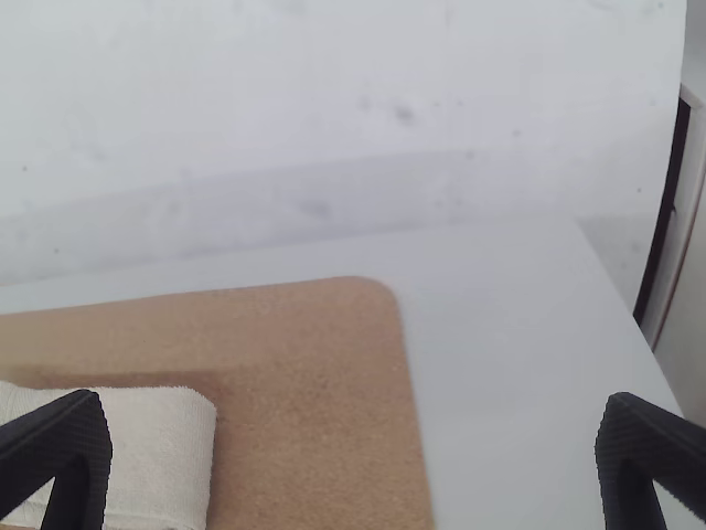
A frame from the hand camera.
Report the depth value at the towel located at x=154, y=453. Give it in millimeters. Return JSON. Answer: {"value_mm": 323}
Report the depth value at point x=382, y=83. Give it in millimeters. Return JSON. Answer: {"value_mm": 644}
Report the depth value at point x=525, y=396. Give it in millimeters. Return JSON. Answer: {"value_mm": 384}
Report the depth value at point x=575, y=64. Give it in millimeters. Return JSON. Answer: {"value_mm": 636}
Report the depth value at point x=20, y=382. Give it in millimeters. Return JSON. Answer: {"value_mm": 423}
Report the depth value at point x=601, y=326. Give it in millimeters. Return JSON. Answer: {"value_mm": 427}
